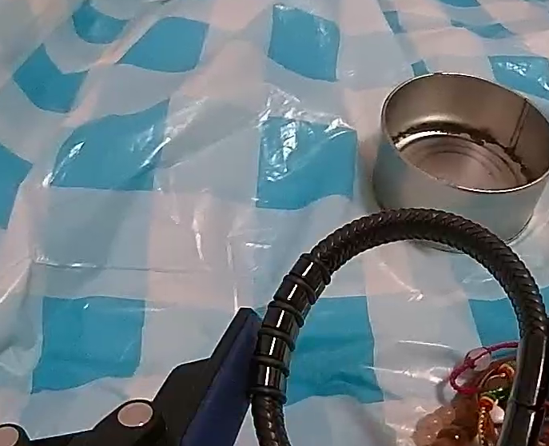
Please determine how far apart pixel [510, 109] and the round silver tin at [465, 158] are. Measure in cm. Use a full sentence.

The vector from pixel [510, 109] to the round silver tin at [465, 158] has a length of 4.2 centimeters.

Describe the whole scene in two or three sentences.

A shiny, wrinkled plastic sheet with blue and white checks covers the surface. An empty round metal tin sits at the upper right, and a black braided band curves in front of it, with a small pile of beads and colourful cords at the lower right. Part of a black and dark blue gripper reaches in from the bottom left.

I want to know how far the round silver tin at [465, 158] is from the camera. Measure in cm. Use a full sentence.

The estimated depth of the round silver tin at [465, 158] from the camera is 28.6 centimeters.

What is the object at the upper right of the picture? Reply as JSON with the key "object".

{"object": "round metal tin"}

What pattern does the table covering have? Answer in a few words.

Blue and white checks

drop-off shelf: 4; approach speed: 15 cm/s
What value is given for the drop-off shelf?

The drop-off shelf is given as 4.

